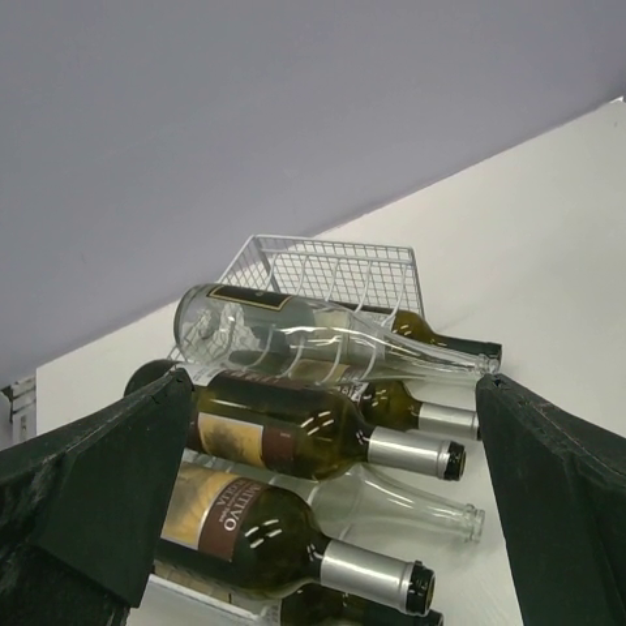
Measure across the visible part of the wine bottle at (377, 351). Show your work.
Physical size ≈ 29.7 cm
Edges: (175, 316), (492, 372)
Size in the image = √((492 − 175)² + (372 − 316)²) = 322 px
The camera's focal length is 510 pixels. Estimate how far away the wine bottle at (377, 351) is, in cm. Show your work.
Depth = focal length × physical size / size in the image = 510 × 29.7 / 322 = 47.0 cm
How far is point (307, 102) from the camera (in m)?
0.711
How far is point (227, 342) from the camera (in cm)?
46.7
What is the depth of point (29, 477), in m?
0.076
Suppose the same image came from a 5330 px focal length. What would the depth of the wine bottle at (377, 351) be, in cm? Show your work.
Depth = focal length × physical size / size in the image = 5330 × 29.7 / 322 = 491.6 cm
